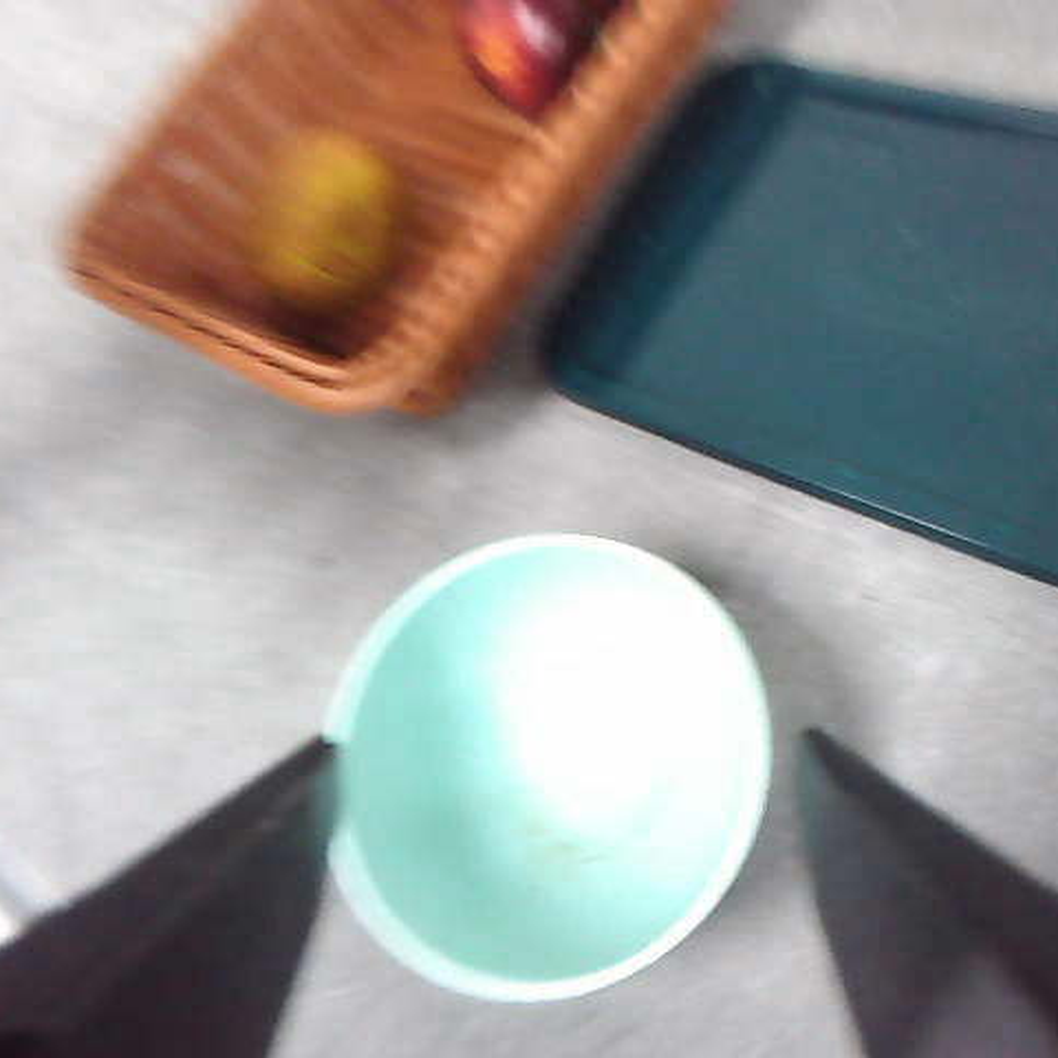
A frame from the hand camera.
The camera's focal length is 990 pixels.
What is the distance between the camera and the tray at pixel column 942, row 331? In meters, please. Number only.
0.327
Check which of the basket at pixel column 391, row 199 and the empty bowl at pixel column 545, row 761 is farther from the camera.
basket
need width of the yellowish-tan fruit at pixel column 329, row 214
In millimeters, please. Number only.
52
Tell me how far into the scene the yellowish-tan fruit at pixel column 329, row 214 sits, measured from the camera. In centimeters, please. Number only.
36.8
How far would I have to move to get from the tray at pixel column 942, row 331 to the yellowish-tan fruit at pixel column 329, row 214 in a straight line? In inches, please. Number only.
8.7
